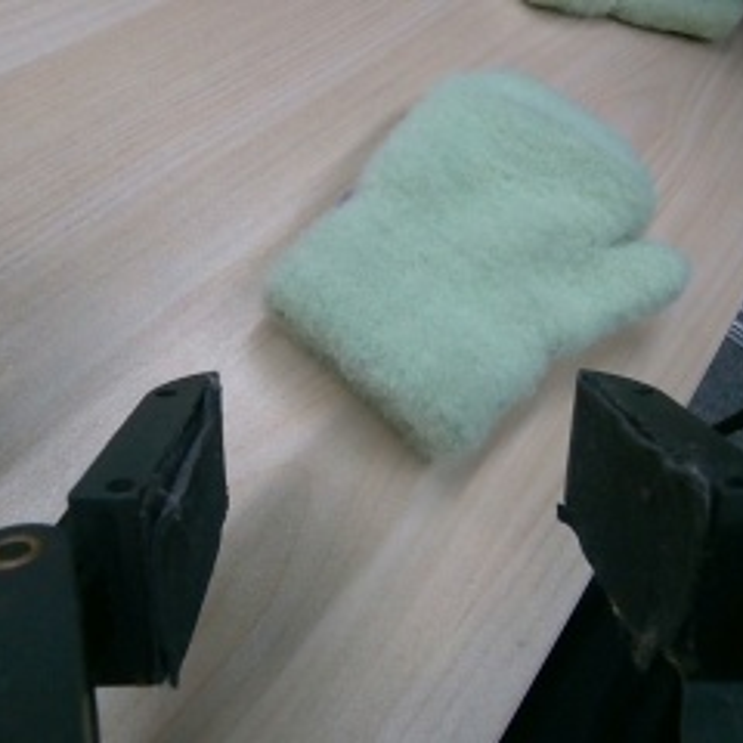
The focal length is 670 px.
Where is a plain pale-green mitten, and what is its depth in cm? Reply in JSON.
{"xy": [475, 267], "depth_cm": 15.2}
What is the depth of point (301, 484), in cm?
14.1
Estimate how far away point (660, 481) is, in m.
0.076
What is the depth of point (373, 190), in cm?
15.6
